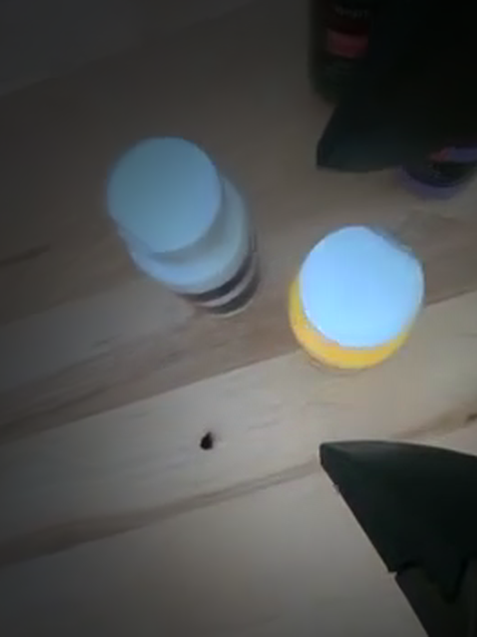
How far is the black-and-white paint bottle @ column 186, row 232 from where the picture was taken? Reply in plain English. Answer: The black-and-white paint bottle @ column 186, row 232 appears at a camera distance of 5.2 in.
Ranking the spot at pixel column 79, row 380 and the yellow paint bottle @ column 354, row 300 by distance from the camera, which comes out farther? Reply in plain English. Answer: Checking the spot at pixel column 79, row 380 against the yellow paint bottle @ column 354, row 300, the farther from the camera turns out to be the spot at pixel column 79, row 380.
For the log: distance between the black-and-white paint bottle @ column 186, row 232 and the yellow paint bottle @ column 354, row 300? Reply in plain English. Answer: A string stretched from the black-and-white paint bottle @ column 186, row 232 to the yellow paint bottle @ column 354, row 300 would measure 1.6 in.
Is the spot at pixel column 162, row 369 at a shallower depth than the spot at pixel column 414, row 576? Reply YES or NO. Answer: NO
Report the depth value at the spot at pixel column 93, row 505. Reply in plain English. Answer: The camera sees the spot at pixel column 93, row 505 at a depth of 8.9 in.
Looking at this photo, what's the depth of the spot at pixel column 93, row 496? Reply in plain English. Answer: Measured from the camera, the spot at pixel column 93, row 496 is 8.9 in away.
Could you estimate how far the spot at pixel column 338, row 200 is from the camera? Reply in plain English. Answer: The estimated depth of the spot at pixel column 338, row 200 from the camera is 9.1 in.
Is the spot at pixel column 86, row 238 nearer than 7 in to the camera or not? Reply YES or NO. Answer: NO
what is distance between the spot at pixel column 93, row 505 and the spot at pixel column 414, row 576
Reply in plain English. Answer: A straight line from the spot at pixel column 93, row 505 to the spot at pixel column 414, row 576 would be 7.2 in long.
